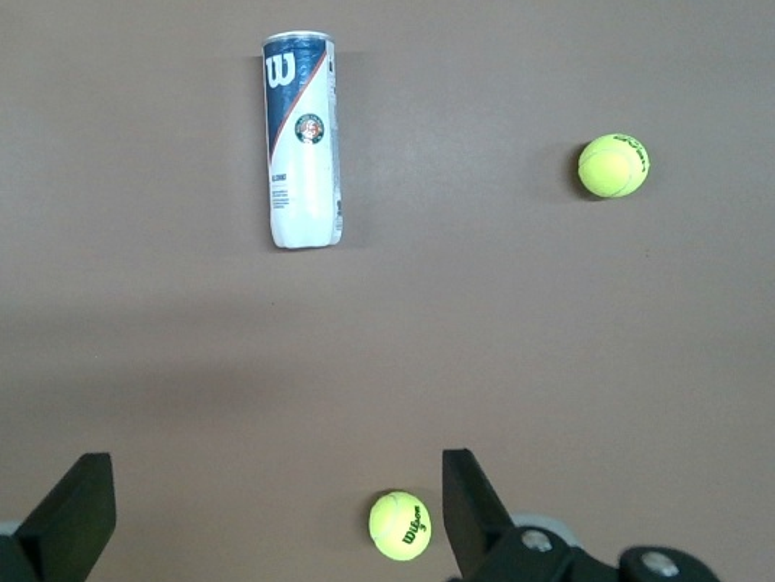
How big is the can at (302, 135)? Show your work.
Physical span ≈ 20.9 cm
Endpoints: (298, 31), (307, 246)
Span in pixels = √((307 − 298)² + (246 − 31)²) = 215 px
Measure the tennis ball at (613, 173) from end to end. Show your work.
Physical span ≈ 6.4 cm
Endpoints: (613, 135), (613, 197)
Span in pixels = 197 − 135 = 62 px
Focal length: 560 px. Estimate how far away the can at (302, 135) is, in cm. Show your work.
Depth = focal length × physical span ÷ span in pixels = 560 × 20.9 ÷ 215 = 54.4 cm
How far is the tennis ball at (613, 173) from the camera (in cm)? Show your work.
Depth = focal length × physical span ÷ span in pixels = 560 × 6.4 ÷ 62 = 57.8 cm
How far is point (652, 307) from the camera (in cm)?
63.4
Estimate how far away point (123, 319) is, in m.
0.629
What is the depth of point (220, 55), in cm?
60.9
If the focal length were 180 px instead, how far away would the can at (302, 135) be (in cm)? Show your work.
Depth = focal length × physical span ÷ span in pixels = 180 × 20.9 ÷ 215 = 17.5 cm
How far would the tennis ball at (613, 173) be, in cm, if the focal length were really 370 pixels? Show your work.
Depth = focal length × physical span ÷ span in pixels = 370 × 6.4 ÷ 62 = 38.2 cm
